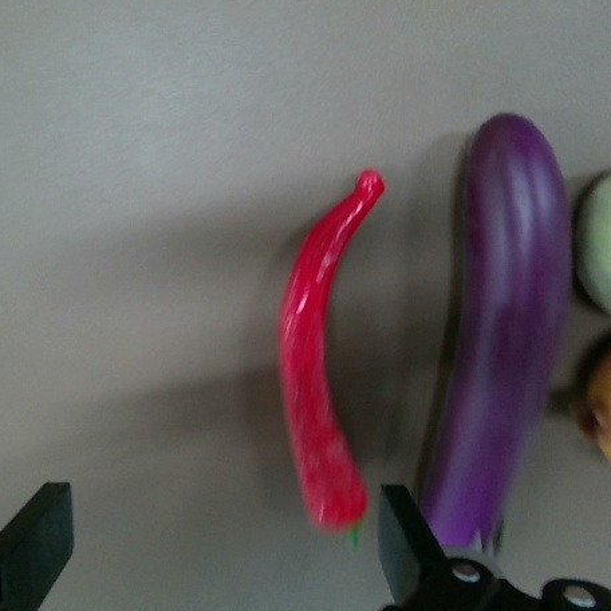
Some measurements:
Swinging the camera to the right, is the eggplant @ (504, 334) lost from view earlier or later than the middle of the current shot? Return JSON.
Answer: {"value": "later"}
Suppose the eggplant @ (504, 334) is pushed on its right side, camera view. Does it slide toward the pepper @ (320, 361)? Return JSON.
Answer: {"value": "yes"}
